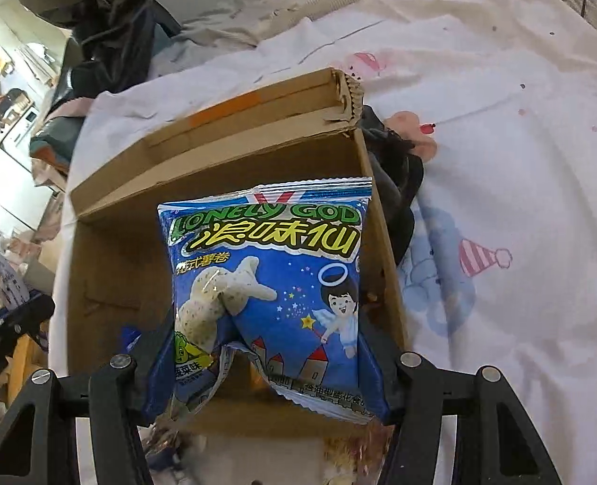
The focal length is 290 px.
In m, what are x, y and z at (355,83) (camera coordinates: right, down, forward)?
(0.044, -0.112, 0.184)

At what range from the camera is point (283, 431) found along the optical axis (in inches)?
5.82

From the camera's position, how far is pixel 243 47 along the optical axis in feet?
2.139

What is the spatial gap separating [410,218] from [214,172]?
0.555 ft

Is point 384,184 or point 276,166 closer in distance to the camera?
point 276,166

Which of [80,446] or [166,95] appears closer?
[80,446]

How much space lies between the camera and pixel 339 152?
19.3cm

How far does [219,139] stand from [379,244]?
0.918ft

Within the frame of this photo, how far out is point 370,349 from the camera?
3.33 inches

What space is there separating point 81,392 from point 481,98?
42.8 cm

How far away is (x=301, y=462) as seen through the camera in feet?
0.619

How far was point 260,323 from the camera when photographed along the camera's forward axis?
3.56 inches

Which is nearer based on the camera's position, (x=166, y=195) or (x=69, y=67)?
(x=166, y=195)

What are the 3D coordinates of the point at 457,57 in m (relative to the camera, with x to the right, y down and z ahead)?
(0.252, -0.271, 0.326)

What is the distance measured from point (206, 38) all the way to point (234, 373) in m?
0.902

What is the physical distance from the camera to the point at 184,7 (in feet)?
3.301

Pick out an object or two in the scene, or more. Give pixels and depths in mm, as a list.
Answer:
- puffy blue chip bag (268,289): 91 mm

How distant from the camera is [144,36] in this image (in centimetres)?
51.8
